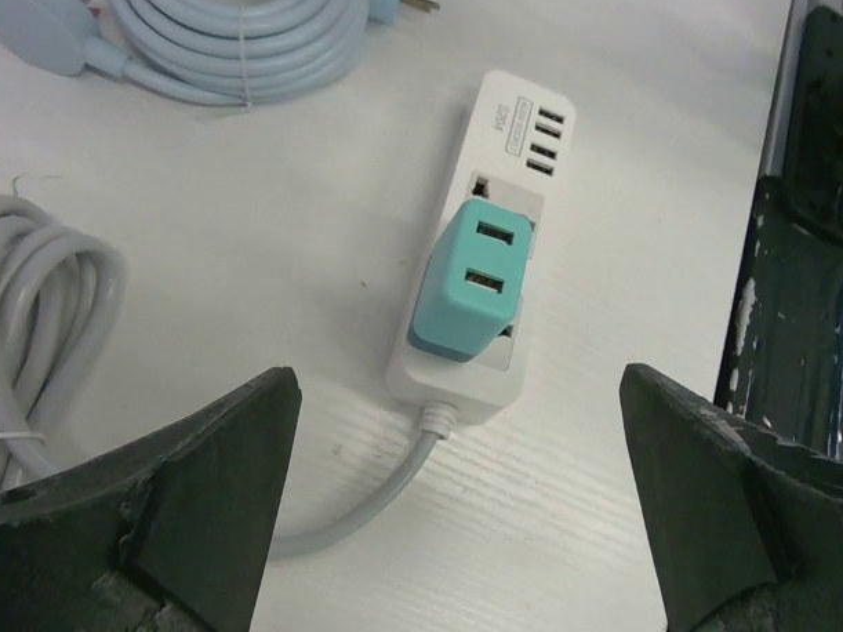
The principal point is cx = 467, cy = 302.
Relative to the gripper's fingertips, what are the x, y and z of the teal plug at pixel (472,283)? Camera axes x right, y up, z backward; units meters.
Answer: (0.003, 0.024, -0.032)
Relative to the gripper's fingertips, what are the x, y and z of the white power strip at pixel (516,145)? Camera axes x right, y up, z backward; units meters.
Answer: (0.024, 0.089, -0.118)
